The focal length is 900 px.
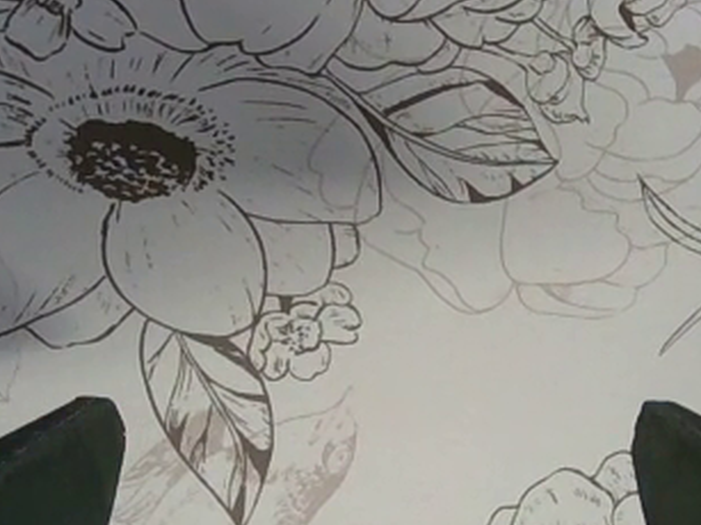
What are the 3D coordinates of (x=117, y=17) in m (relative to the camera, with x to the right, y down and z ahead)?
(-0.040, -0.043, 0.159)

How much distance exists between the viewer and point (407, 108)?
0.185 metres

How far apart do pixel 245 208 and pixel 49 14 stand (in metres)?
0.049

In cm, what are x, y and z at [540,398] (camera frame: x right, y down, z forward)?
(4.7, 3.3, 21.7)

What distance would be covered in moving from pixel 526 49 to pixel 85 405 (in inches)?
4.56

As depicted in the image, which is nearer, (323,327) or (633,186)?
(323,327)

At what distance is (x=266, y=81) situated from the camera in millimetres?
172

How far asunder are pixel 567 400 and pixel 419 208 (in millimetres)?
67

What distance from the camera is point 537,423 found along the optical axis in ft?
0.718

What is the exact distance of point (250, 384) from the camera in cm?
18.6

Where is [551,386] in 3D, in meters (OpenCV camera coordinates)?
(0.050, 0.031, 0.217)

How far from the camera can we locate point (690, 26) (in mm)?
207

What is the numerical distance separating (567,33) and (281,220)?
75mm

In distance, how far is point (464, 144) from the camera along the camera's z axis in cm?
19.2

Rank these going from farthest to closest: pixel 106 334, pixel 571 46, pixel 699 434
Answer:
pixel 571 46 > pixel 106 334 > pixel 699 434

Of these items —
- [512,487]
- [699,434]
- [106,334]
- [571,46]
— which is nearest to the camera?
[699,434]

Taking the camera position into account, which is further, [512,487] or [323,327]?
[512,487]

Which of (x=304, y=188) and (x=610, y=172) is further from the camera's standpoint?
(x=610, y=172)

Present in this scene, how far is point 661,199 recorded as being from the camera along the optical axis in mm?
216

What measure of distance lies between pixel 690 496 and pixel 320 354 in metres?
0.091

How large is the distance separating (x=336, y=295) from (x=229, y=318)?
0.076 feet

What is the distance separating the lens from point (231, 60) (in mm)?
169

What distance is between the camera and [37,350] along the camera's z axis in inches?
6.60
